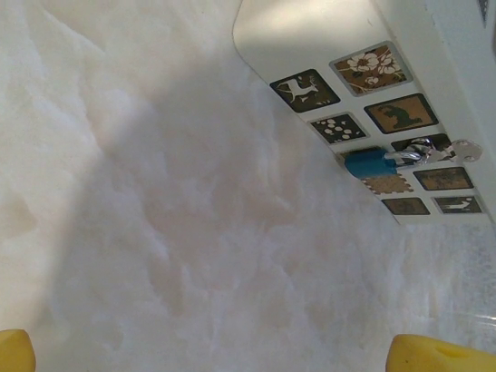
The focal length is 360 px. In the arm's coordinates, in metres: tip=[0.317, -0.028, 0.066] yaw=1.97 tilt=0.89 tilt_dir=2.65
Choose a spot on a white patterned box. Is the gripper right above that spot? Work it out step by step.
White patterned box: at (304, 37)
Where the gripper would land: (109, 317)
Gap right in the image ≈ 0.070 m
Gap up in the image ≈ 0.119 m
Image right, in the arm's axes = (cos(yaw), sin(yaw)) = (cos(1.97), sin(1.97)) = (-0.389, 0.921)
Image up, in the arm's axes = (-sin(yaw), cos(yaw)) = (-0.921, -0.389)
Move = gap right · image right + gap up · image up = 0.070 · (-0.389, 0.921) + 0.119 · (-0.921, -0.389) = (-0.137, 0.018) m
Target = tip + move = (0.317, -0.028) + (-0.137, 0.018) = (0.180, -0.010) m
Distance to move = √((-0.137)² + 0.018²) = 0.138 m
Lined up (within 0.02 m)? 0.138 ≥ 0.02, so no
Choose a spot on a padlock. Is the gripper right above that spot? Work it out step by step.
Padlock: at (376, 162)
Where the gripper would land: (109, 317)
Gap right in the image ≈ 0.159 m
Gap up in the image ≈ 0.078 m
Image right, in the arm's axes = (cos(yaw), sin(yaw)) = (cos(1.97), sin(1.97)) = (-0.389, 0.921)
Image up, in the arm's axes = (-sin(yaw), cos(yaw)) = (-0.921, -0.389)
Move = gap right · image right + gap up · image up = 0.159 · (-0.389, 0.921) + 0.078 · (-0.921, -0.389) = (-0.134, 0.116) m
Target = tip + move = (0.317, -0.028) + (-0.134, 0.116) = (0.183, 0.088) m
Distance to move = √((-0.134)² + 0.116²) = 0.177 m
Lined up (within 0.02 m)? 0.177 ≥ 0.02, so no
